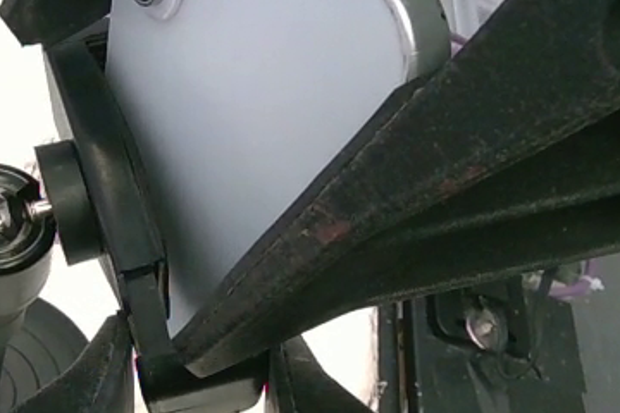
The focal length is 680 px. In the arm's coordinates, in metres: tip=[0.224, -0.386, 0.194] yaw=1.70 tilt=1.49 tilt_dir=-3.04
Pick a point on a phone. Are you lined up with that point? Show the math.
Phone: at (271, 16)
Where the gripper would land if it went straight down: (206, 334)
Error right in the image: about -0.016 m (measured parallel to the ground, though from here the point appears right of the landing spot)
Error up in the image: about 0.012 m
Image right, in the arm's axes = (cos(yaw), sin(yaw)) = (cos(1.70), sin(1.70)) = (-0.129, 0.992)
Image up, in the arm's axes = (-sin(yaw), cos(yaw)) = (-0.992, -0.129)
Move = error right * image right + error up * image up = -0.016 * (-0.129, 0.992) + 0.012 * (-0.992, -0.129) = (-0.010, -0.017) m
New position = tip + move = (0.224, -0.386) + (-0.010, -0.017) = (0.214, -0.403) m
Distance to move = sqrt((-0.010)^2 + (-0.017)^2) = 0.01972 m
Lined up (within 0.02 m)? 0.01972 < 0.02, so yes
